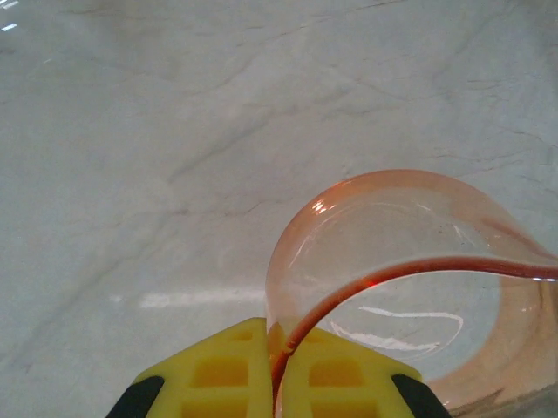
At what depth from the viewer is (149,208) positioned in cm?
17.7

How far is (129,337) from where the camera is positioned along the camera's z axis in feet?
0.615

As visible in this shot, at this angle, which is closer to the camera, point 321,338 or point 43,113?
point 321,338

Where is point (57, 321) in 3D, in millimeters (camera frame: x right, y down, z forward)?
(-115, 60, 180)

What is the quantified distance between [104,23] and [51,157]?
6.8 centimetres

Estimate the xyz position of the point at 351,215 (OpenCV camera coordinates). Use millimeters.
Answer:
(44, 3, 192)

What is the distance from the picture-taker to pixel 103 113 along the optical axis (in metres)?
0.165

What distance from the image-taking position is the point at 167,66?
0.543 feet

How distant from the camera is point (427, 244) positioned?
0.201 m

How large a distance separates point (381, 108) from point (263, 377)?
0.161 m

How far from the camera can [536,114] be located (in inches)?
7.78

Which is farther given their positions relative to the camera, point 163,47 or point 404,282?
point 404,282

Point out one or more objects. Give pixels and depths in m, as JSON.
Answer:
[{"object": "orange dripper", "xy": [392, 261], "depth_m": 0.198}]

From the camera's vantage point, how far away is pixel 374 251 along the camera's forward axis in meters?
0.196

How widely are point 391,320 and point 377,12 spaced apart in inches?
6.81

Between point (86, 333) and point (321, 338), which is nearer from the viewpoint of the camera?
point (321, 338)

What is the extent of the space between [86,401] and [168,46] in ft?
0.644

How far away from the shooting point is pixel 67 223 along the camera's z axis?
0.565 ft
